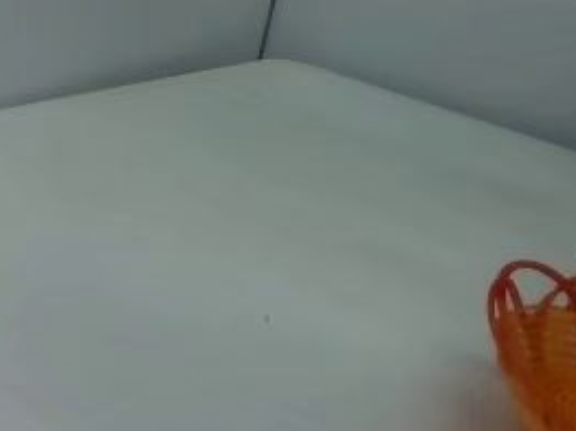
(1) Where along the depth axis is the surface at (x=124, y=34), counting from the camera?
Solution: 0.780 m
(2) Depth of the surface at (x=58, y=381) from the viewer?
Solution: 0.428 m
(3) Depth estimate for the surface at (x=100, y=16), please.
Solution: 0.751 m
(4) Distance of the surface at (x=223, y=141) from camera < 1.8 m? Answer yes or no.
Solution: yes
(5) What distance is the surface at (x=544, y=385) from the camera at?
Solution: 0.444 m
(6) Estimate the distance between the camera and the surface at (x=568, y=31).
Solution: 0.876 m
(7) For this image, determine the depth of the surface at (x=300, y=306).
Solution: 0.533 m
